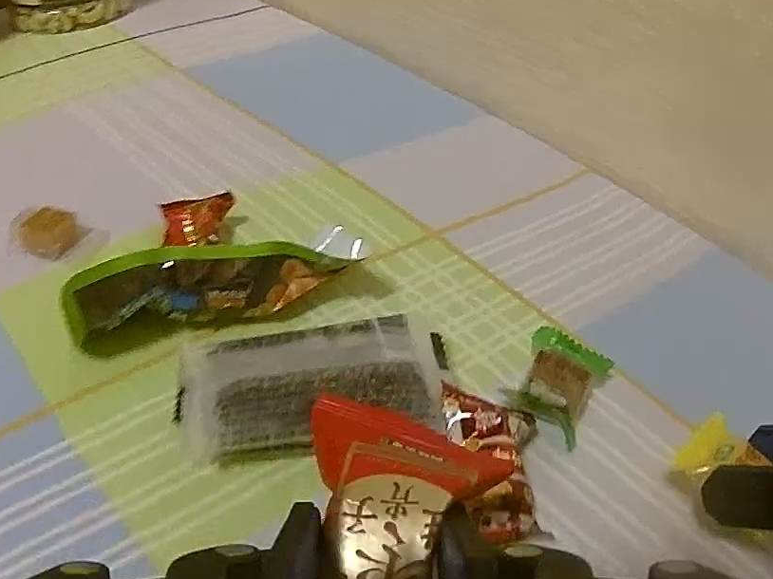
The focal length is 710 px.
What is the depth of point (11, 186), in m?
0.309
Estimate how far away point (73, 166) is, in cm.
32.5
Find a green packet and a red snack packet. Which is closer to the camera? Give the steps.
Green packet: at (202, 279), depth ≈ 23.8 cm
Red snack packet: at (192, 224), depth ≈ 27.0 cm
Comparison: 23.8 < 27.0
Closer to the camera: green packet
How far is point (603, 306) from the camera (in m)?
0.288
